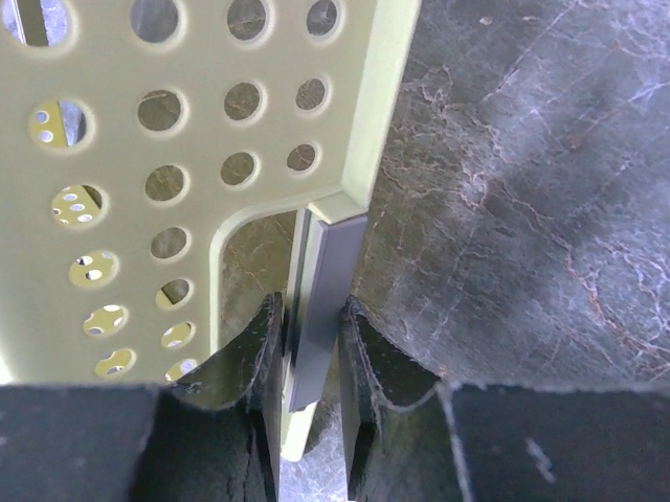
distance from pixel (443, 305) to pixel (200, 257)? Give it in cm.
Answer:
7.9
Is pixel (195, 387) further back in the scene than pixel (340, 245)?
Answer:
No
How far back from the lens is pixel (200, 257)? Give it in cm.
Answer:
11.3
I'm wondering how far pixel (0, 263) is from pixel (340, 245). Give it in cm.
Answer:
7.6
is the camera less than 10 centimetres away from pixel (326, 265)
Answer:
No
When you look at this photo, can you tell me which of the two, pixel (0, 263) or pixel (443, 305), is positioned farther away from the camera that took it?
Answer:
pixel (443, 305)
